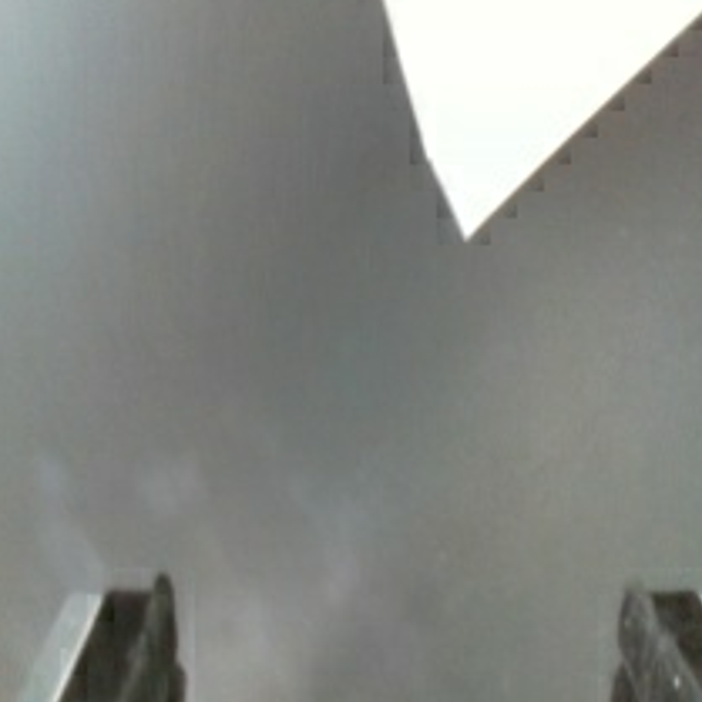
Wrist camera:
<question>Is the spot at (421,367) less than 7 centimeters out from the lens?
Options: No | Yes</question>
<answer>No</answer>
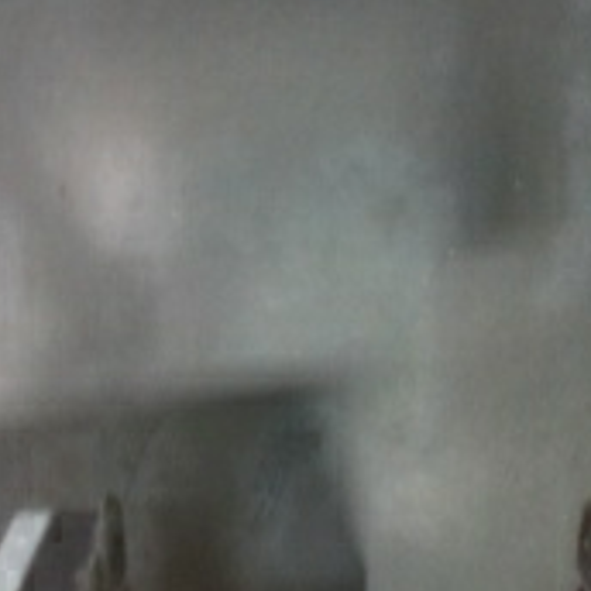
<question>Is the spot at (551,211) less than 7.9 centimeters out from the lens?
Options: Yes | No</question>
<answer>No</answer>
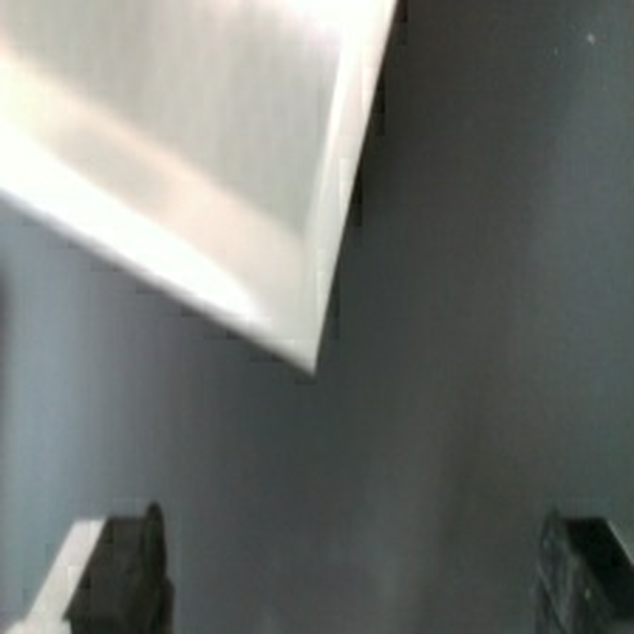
<question>Is the spot at (97,358) less than 8 centimeters out from the lens?
Options: Yes | No</question>
<answer>No</answer>
